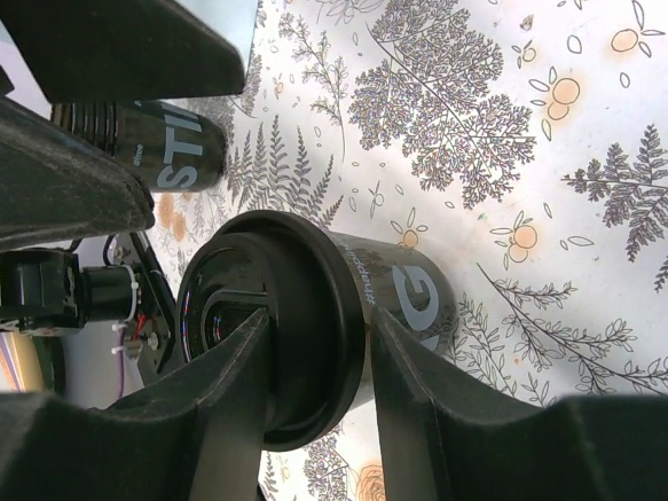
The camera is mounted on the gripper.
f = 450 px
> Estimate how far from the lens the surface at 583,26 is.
around 7.0 inches
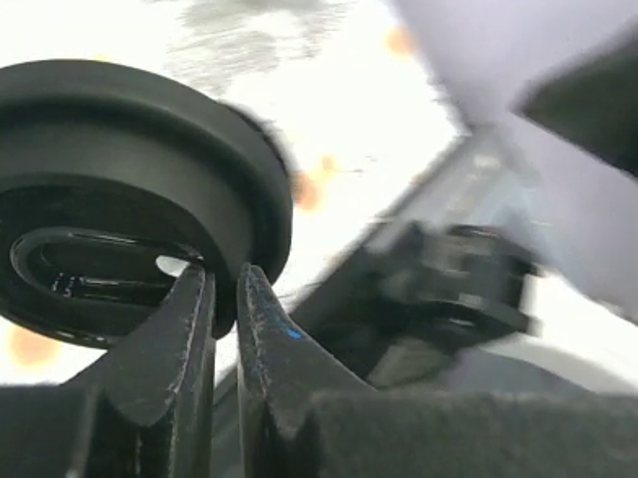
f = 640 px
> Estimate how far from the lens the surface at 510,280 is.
around 18.5 inches
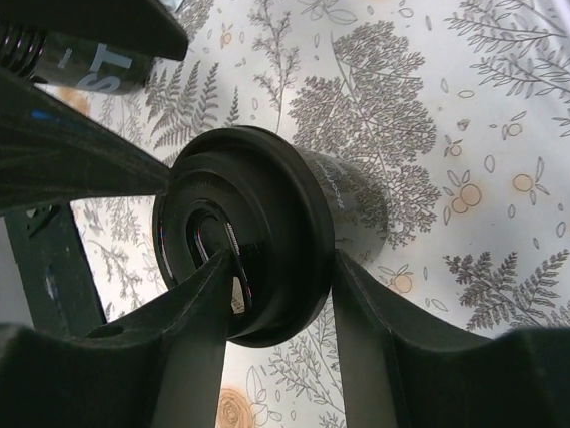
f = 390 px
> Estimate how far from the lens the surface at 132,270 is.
around 13.7 inches
